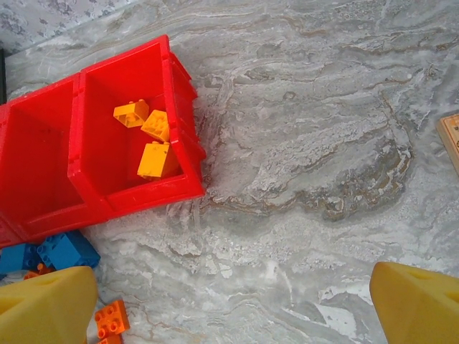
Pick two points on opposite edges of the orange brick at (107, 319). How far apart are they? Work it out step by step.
Real size: about 3.2 cm
Opposite edges: (97, 323), (126, 314)
Apparent size = sqrt((126 - 97)^2 + (323 - 314)^2) = 30 px
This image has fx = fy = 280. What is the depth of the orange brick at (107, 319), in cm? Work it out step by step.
Depth = focal length * real size / apparent size = 280 * 3.2 / 30 = 29.9 cm
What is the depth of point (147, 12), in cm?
46.5
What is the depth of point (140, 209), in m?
0.305
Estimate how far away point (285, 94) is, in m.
0.329
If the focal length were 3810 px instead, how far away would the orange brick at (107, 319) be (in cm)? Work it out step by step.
Depth = focal length * real size / apparent size = 3810 * 3.2 / 30 = 406.4 cm
